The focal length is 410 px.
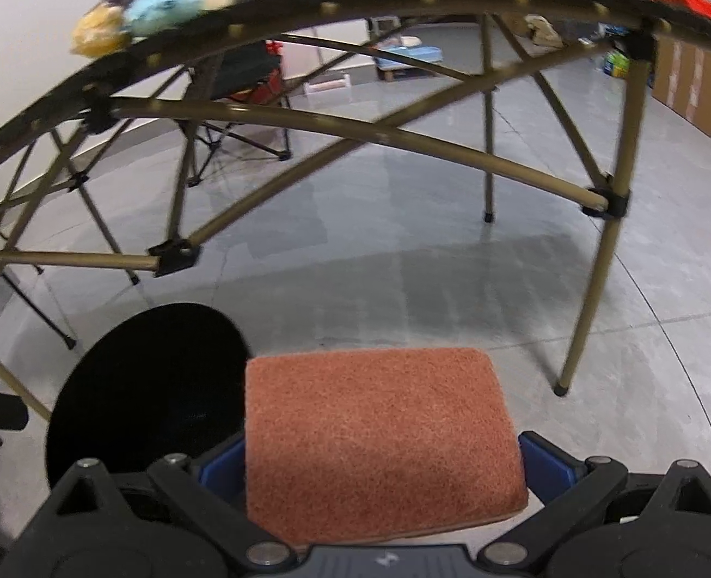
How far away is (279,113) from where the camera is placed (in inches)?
9.87

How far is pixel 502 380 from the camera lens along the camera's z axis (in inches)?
20.90

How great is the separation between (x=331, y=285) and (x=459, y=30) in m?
3.286

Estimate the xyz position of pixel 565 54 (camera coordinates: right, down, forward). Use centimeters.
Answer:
(14.3, -17.4, 22.6)

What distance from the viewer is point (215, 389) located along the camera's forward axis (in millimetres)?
408

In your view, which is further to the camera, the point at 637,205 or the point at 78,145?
the point at 637,205

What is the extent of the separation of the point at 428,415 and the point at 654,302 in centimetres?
68.3

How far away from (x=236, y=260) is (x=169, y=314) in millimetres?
512

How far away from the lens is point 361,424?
0.118 metres

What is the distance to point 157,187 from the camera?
4.185 ft

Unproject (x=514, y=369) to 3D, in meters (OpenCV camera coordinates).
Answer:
(0.227, 0.112, 0.541)

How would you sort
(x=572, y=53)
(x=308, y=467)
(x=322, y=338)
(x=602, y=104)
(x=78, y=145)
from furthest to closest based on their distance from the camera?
(x=602, y=104) > (x=322, y=338) > (x=78, y=145) > (x=572, y=53) > (x=308, y=467)

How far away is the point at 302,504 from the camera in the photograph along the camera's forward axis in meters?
0.100

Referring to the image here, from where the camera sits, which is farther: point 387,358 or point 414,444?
point 387,358

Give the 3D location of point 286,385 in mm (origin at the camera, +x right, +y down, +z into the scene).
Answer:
(-22, 30, 125)

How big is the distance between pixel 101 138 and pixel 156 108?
2.126 meters

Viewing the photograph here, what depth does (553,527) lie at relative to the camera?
0.180 ft

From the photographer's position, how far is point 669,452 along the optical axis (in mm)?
389

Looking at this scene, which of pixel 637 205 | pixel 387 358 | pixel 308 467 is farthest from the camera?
pixel 637 205

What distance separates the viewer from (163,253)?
0.330 m

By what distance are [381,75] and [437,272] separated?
139.5 cm

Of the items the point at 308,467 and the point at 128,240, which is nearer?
the point at 308,467

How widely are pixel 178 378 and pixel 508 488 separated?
0.371 meters
